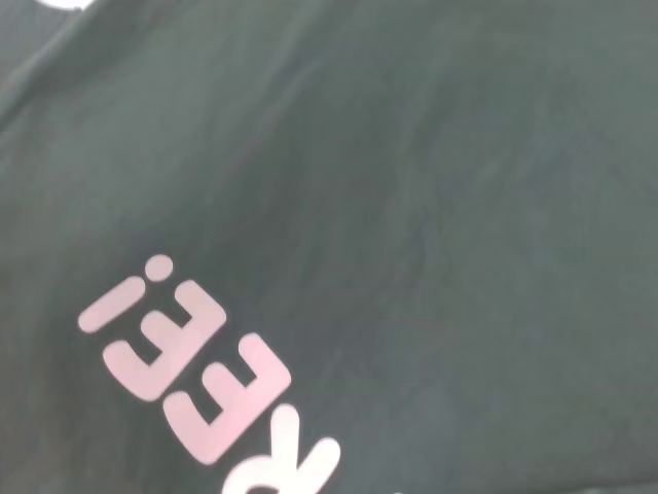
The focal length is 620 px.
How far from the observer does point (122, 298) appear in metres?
0.304

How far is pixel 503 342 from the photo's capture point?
0.275 meters

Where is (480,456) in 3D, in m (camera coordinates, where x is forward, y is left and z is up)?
(0.255, -0.059, -0.084)

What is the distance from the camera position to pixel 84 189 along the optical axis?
335mm

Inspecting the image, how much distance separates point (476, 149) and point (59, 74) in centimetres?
24.6

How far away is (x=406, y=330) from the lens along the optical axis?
0.281 m

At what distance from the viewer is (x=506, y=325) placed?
0.911ft

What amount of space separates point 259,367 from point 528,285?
5.04 inches

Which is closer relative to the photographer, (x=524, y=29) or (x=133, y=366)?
(x=133, y=366)

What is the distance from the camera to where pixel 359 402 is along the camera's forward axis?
0.270 meters

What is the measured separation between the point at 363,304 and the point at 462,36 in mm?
169

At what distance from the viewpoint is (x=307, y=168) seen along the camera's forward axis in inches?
12.79

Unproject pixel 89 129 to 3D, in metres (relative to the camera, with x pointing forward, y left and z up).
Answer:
(0.352, 0.137, 0.067)

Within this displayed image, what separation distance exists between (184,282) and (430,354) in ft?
0.402

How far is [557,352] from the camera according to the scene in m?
0.270

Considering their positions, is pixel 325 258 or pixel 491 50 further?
pixel 491 50

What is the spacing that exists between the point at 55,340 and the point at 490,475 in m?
0.207

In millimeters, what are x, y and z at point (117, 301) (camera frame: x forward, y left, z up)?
(304, 105, -25)

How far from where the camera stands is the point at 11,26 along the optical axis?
1.292 feet

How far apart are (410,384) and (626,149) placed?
0.526 ft

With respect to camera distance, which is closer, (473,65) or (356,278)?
(356,278)
